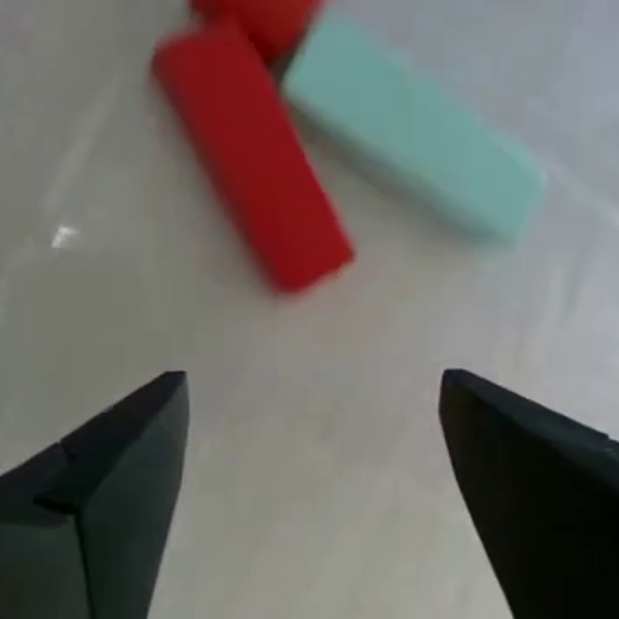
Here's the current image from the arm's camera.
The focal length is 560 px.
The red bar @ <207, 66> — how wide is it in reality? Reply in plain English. roughly 2.5 cm
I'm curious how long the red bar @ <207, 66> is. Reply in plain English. About 7.0 cm, I think.
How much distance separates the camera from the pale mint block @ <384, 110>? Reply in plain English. 15.7 cm or so.
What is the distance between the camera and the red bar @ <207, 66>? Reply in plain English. Depth: 14.1 cm.
